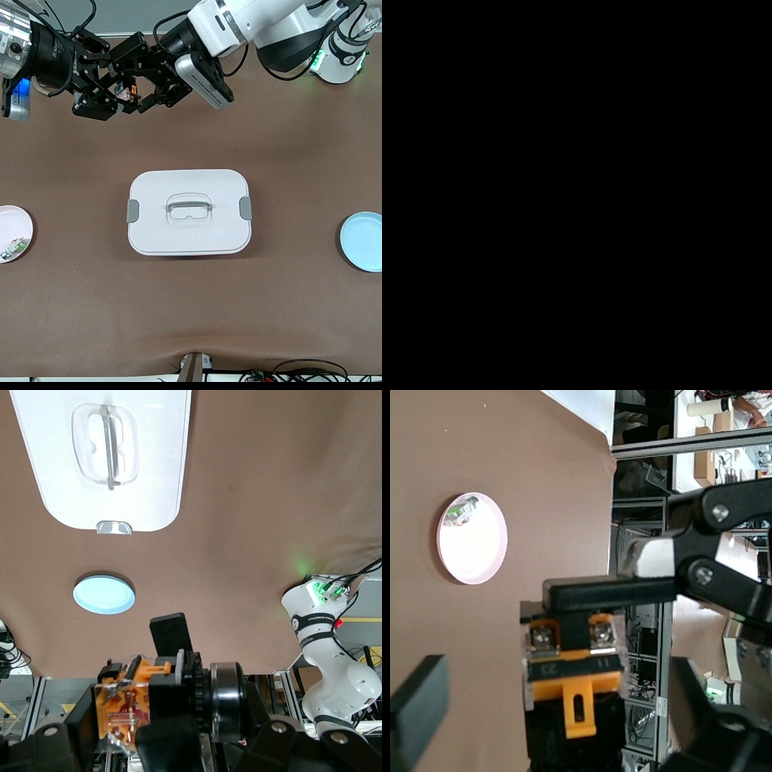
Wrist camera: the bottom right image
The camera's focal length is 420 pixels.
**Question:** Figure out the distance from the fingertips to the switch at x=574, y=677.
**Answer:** Close to 4.4 cm.

